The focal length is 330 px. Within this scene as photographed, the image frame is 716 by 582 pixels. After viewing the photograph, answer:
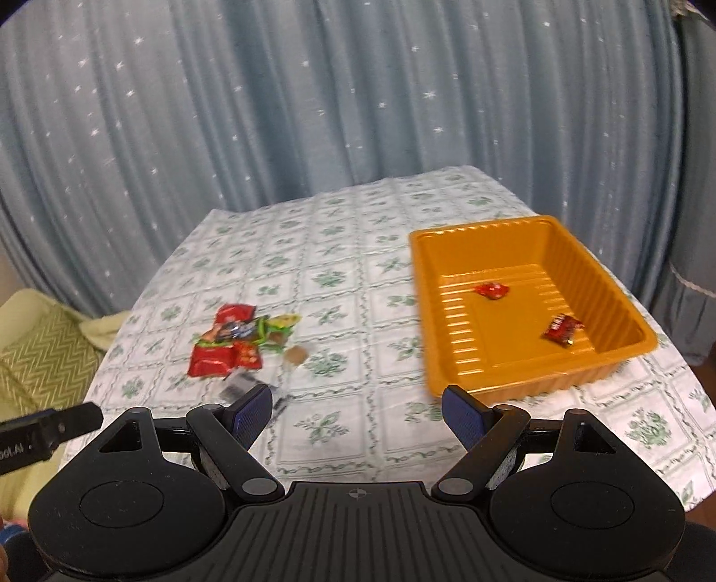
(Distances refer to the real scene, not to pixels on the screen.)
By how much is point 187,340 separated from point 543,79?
1077 millimetres

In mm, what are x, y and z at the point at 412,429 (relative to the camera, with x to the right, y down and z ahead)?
(50, 107, 285)

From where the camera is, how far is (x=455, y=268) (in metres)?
0.45

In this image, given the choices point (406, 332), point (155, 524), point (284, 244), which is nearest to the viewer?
point (155, 524)

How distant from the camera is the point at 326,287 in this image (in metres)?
0.49

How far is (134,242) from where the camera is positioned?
0.93 meters

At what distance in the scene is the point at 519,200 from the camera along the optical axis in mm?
587

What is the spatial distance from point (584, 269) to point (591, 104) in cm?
91.6

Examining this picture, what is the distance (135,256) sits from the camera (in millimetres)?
980

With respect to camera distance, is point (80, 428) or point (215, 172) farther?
point (215, 172)

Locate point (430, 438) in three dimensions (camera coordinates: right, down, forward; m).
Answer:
(0.065, 0.111, 0.272)

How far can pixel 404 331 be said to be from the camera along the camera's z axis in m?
0.39

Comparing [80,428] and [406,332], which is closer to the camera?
[80,428]

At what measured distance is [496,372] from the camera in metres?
0.31

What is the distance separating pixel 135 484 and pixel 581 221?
1390 millimetres

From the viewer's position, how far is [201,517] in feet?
0.15

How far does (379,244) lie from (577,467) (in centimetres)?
52.4

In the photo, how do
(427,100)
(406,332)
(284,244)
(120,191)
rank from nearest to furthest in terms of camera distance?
(406,332) < (284,244) < (427,100) < (120,191)

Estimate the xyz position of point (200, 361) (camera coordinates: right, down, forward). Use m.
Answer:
(-0.191, 0.064, 0.378)

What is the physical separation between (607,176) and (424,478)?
4.113 feet

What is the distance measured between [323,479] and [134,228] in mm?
1023

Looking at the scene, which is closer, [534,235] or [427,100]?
[534,235]

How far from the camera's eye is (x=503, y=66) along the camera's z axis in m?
0.70
